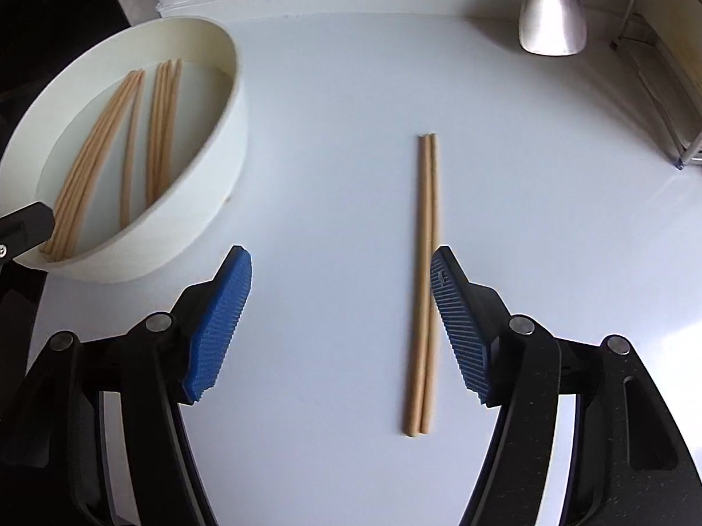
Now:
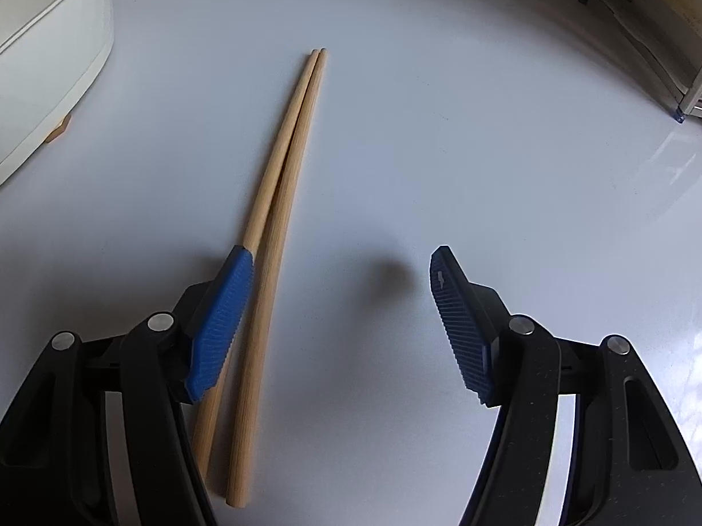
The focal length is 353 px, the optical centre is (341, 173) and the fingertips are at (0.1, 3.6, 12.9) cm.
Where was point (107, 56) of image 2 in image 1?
[247, 127]
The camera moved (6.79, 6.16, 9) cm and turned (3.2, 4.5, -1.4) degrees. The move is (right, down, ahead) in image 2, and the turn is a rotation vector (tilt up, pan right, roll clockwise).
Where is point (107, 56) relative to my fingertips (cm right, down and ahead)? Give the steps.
Same point in image 1: (247, 127)
Lens distortion: too large to triangulate
Depth by eye ≈ 21.6 cm
Right of the camera ≈ -17.9 cm
Down from the camera ≈ -9.0 cm
Offset = (right, down, depth) - fingertips = (-17.9, -9.0, 21.6) - (0.1, 3.6, 12.9) = (-18.0, -12.6, 8.7) cm
Between the fingers? no
